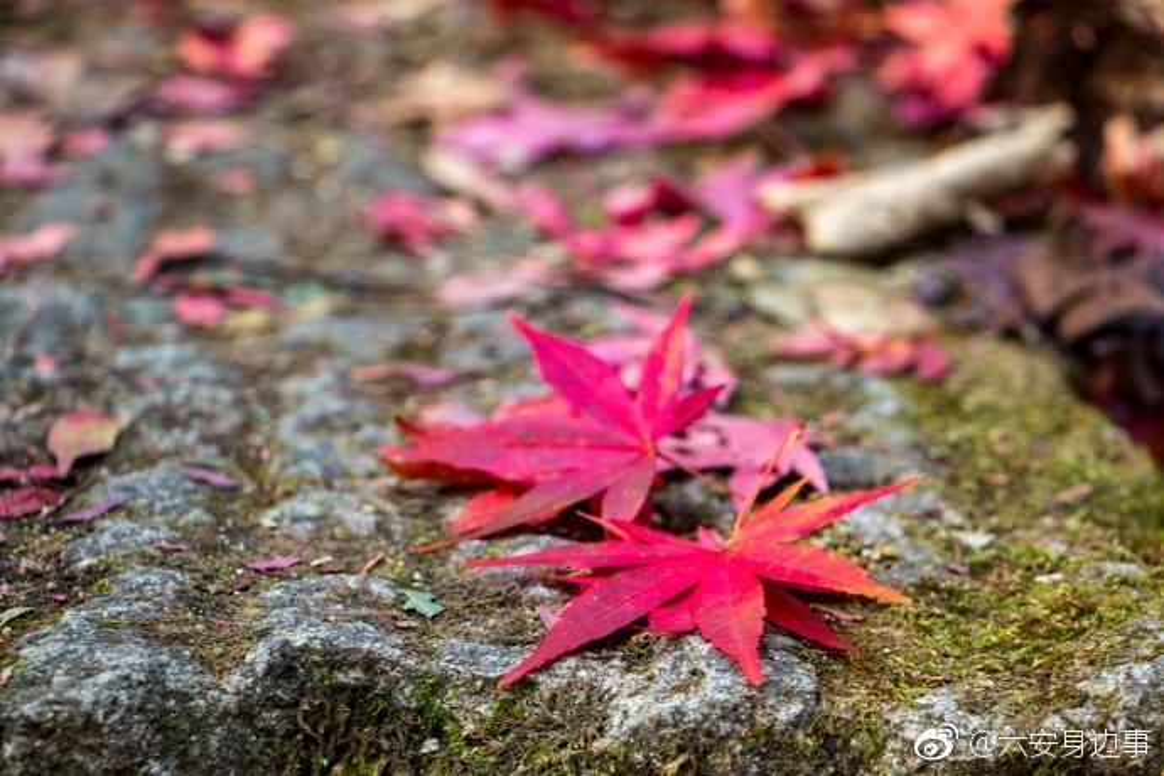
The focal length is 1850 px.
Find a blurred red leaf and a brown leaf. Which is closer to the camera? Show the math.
Blurred red leaf: at (237, 48), depth ~ 52.2 cm
Brown leaf: at (81, 437), depth ~ 32.5 cm
Comparison: 32.5 < 52.2
Answer: brown leaf
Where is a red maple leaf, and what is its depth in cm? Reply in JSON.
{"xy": [705, 581], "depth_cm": 27.0}
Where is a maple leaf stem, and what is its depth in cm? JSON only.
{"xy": [768, 471], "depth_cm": 27.3}
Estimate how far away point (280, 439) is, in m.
0.337
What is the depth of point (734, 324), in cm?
39.6
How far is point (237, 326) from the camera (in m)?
0.389
